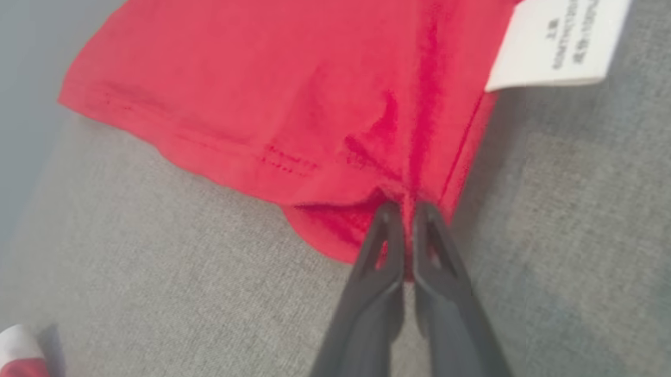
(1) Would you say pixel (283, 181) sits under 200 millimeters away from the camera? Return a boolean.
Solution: True
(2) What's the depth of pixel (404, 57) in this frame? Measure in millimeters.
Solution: 138
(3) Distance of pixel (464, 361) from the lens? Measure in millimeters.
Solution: 64
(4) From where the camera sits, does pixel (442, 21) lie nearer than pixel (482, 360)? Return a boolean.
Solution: False
